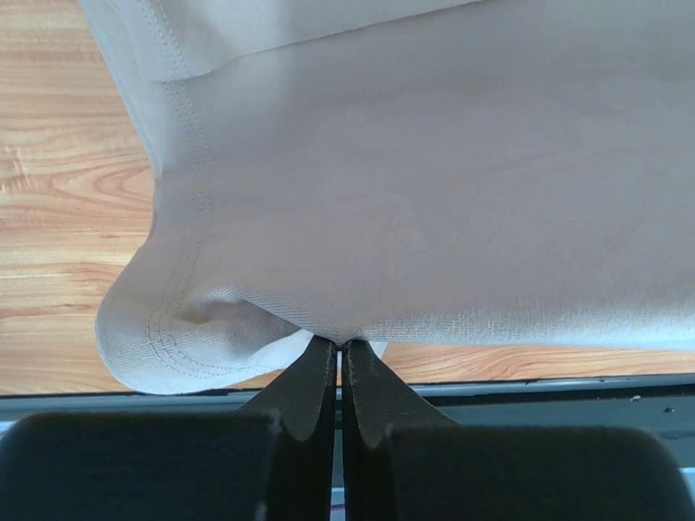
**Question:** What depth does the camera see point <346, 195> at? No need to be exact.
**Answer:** 19 centimetres

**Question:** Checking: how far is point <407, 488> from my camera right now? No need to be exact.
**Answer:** 3 centimetres

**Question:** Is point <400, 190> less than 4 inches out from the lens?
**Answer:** no

